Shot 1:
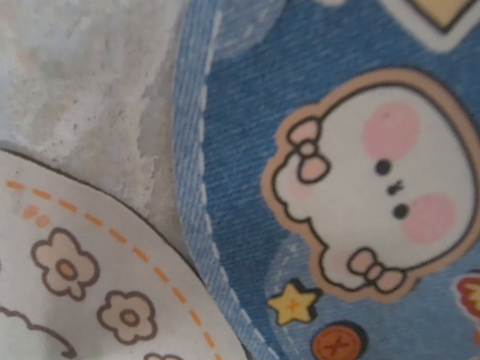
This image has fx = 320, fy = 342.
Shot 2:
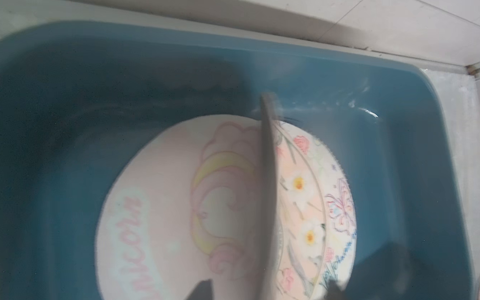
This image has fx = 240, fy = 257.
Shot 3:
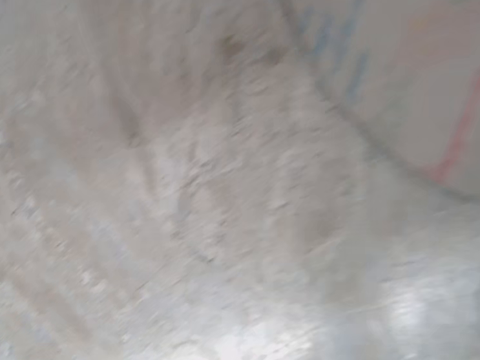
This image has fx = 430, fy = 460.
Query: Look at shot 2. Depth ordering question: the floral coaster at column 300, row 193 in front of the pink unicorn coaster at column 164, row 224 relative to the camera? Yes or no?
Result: No
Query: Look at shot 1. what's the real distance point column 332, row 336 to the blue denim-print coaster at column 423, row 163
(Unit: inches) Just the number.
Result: 1.8
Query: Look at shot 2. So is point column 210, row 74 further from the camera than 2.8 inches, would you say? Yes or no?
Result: Yes
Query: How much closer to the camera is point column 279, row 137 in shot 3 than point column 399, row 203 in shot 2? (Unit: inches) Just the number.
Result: 4.9
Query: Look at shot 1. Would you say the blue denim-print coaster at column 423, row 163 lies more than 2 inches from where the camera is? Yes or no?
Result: Yes
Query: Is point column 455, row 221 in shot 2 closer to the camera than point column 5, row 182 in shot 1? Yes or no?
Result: No
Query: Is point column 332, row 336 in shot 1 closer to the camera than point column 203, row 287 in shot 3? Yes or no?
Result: Yes
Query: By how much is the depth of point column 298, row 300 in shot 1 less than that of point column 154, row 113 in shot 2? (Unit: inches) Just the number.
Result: 3.8
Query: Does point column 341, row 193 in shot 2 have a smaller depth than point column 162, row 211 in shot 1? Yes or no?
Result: No
